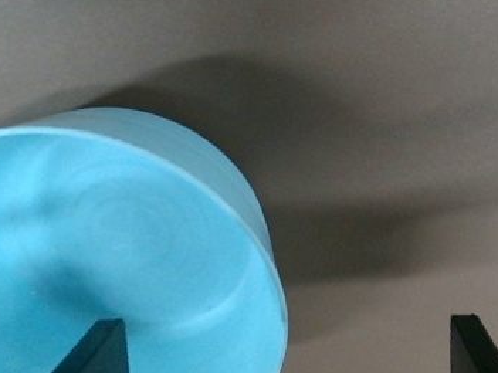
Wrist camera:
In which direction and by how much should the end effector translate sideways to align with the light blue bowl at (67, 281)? Probably 3.4 inches to the left.
